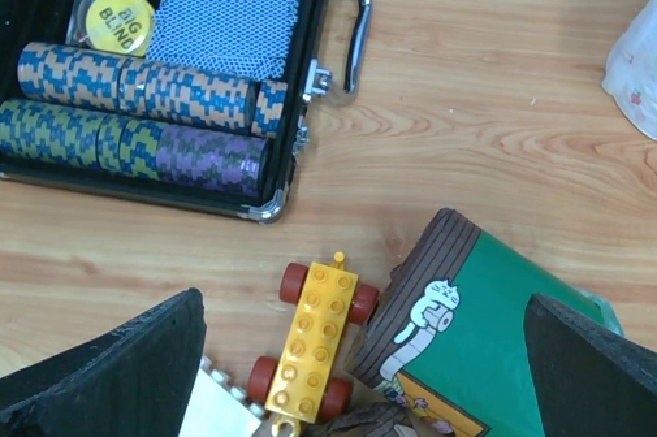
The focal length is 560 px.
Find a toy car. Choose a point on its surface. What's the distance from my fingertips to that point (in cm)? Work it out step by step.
Where the fingertips would meet: at (364, 305), depth ≈ 14.9 cm
Toy car: at (295, 386), depth ≈ 34.3 cm
Ahead = object depth - fingertip depth = 34.3 - 14.9 = 19.4 cm
Right of the fingertips ≈ -4.3 cm
Down from the fingertips ≈ 7.3 cm
Distance = √(ahead² + right² + down²) = √(19.4² + (-4.3)² + 7.3²) = 21.2 cm
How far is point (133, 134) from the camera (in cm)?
35.8
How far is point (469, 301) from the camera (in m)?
0.29
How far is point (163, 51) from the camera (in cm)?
39.4
